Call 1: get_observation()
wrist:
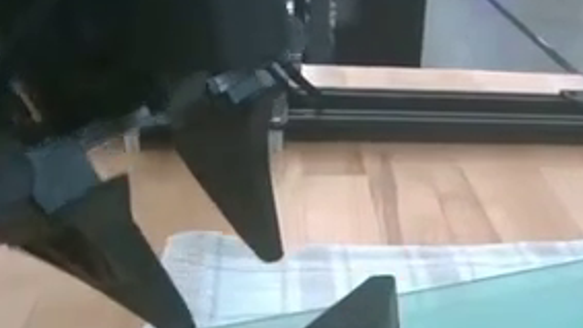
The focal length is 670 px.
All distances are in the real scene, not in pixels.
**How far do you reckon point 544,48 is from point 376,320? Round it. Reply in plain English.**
Approximately 137 inches.

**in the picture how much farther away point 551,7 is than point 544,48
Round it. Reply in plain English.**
Just about 33 inches.

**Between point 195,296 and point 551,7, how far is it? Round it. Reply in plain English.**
approx 168 inches

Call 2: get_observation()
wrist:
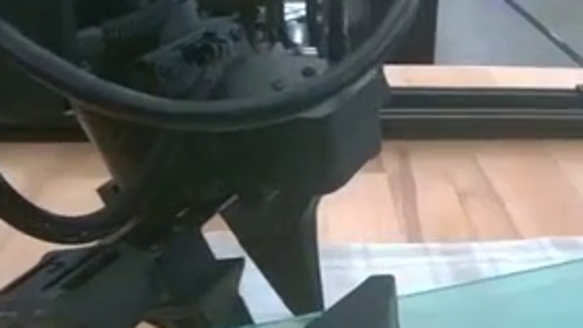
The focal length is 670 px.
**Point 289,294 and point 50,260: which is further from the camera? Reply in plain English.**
Point 289,294 is the farther one.

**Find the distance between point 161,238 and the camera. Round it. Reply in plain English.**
Its depth is about 10 inches.

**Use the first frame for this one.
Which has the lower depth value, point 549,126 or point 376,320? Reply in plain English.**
Point 376,320.

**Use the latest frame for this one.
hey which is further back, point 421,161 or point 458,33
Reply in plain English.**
Looks like point 458,33.

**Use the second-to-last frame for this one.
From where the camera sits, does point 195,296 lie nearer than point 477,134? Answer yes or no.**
yes

